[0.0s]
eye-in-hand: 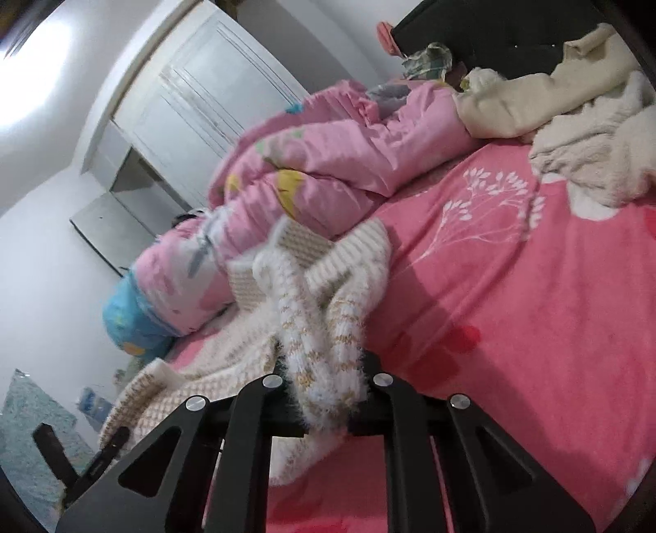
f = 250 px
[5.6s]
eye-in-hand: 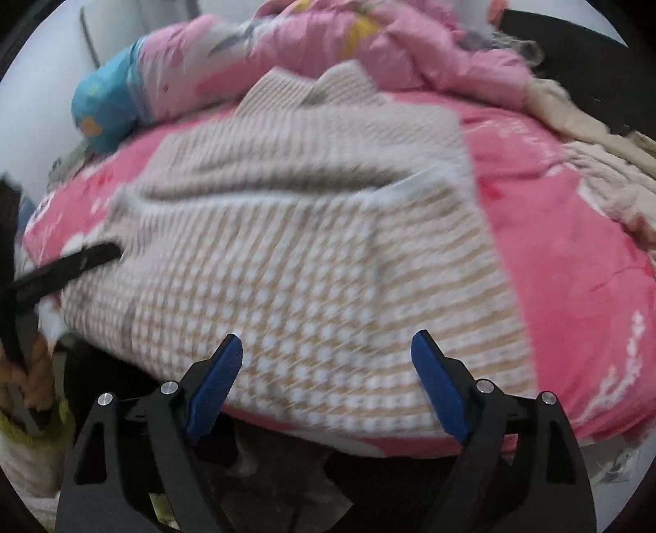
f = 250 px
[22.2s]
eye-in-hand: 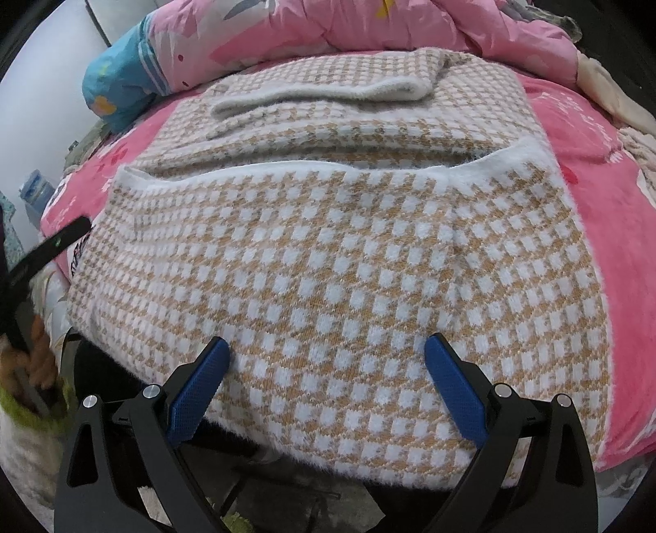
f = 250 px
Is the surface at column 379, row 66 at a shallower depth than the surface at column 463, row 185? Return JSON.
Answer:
{"estimate": false}
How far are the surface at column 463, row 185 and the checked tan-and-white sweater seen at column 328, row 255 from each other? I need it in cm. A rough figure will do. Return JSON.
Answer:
{"estimate_cm": 8}
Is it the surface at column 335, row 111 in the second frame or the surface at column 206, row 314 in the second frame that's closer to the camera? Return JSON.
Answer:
{"estimate": "surface at column 206, row 314 in the second frame"}
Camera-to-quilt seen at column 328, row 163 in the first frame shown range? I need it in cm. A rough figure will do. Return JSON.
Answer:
{"estimate_cm": 46}
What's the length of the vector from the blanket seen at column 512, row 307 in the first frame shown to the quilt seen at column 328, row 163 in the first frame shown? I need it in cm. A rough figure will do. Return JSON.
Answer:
{"estimate_cm": 40}
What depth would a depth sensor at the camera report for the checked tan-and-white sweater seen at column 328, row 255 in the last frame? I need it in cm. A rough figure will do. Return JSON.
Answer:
{"estimate_cm": 12}
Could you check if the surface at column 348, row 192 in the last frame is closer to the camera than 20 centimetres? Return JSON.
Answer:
{"estimate": true}
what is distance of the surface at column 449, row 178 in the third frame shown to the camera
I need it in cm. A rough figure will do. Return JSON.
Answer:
{"estimate_cm": 12}
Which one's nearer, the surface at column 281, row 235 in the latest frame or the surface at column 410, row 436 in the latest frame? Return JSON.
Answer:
{"estimate": "surface at column 410, row 436 in the latest frame"}
